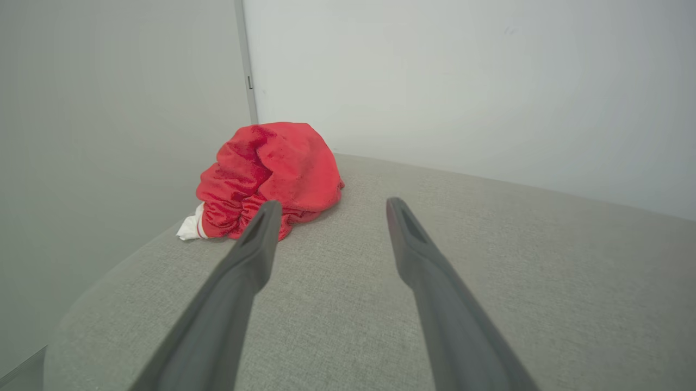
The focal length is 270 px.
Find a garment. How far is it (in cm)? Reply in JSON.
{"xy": [276, 162], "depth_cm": 32.4}
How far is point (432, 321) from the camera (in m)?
0.064
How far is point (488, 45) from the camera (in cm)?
55.4
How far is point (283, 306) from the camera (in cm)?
24.1
